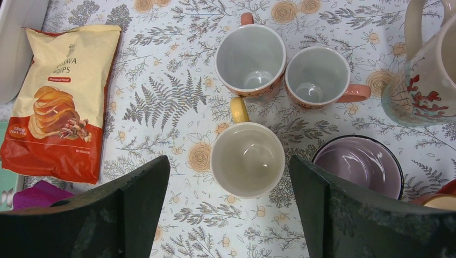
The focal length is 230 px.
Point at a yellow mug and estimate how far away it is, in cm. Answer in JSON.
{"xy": [247, 153], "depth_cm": 34.6}
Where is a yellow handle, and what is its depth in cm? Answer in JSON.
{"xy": [238, 105], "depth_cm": 26.4}
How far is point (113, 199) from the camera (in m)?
0.082
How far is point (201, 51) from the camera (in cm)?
39.1
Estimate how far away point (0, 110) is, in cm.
48.2
